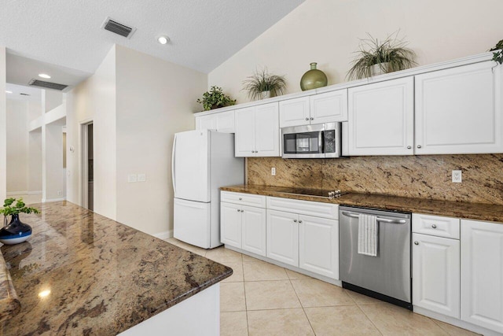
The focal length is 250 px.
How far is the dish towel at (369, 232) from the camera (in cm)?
225.6
